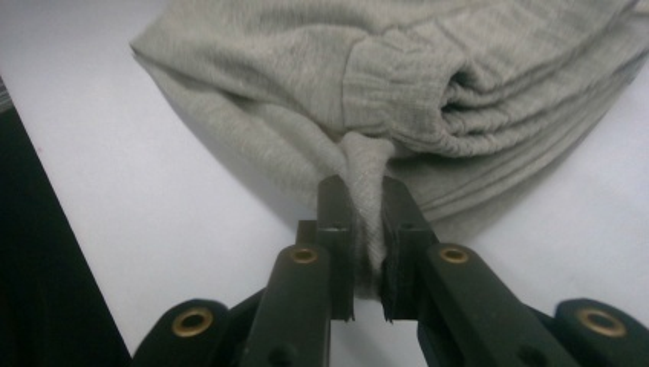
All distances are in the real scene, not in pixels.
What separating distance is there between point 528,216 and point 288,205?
0.295ft

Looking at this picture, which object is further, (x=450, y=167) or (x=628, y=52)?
(x=628, y=52)

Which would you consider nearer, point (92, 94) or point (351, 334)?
point (351, 334)

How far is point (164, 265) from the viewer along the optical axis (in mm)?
126

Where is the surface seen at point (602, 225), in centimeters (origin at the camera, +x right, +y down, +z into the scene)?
(10.8, 1.6, 12.8)

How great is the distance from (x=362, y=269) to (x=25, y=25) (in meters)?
0.238

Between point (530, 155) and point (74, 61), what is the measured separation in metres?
0.221

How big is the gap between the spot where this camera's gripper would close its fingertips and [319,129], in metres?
0.033

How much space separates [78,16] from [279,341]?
0.772ft

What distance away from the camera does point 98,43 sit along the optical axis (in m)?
0.184

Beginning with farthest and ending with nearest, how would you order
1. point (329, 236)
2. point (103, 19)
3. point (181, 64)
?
point (103, 19) > point (181, 64) > point (329, 236)

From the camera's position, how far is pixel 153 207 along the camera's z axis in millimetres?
136

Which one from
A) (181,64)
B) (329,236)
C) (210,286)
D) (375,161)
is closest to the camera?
(329,236)

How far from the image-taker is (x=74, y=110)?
161mm

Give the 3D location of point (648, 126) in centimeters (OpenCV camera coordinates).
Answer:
(14.7, -2.6, 15.0)

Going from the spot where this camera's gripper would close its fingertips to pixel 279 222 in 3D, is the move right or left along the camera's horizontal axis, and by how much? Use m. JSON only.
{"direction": "left", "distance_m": 0.026}

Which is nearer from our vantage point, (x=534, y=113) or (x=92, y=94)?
(x=534, y=113)

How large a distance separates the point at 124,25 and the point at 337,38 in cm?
14.1

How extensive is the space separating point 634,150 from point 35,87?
28.5 centimetres

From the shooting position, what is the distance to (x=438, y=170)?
0.357 feet

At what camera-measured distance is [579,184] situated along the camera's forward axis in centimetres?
13.6

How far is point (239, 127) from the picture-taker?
137mm

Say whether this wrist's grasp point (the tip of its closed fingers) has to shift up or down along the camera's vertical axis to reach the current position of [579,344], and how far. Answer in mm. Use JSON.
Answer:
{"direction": "down", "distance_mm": 19}

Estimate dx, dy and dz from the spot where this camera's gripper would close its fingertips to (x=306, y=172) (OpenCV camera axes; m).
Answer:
(-0.015, -0.010, 0.006)

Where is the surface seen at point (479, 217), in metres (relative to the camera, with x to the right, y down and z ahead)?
(0.052, 0.012, 0.110)

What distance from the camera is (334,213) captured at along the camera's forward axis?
0.083 meters

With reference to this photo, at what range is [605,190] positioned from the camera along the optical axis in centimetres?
13.5
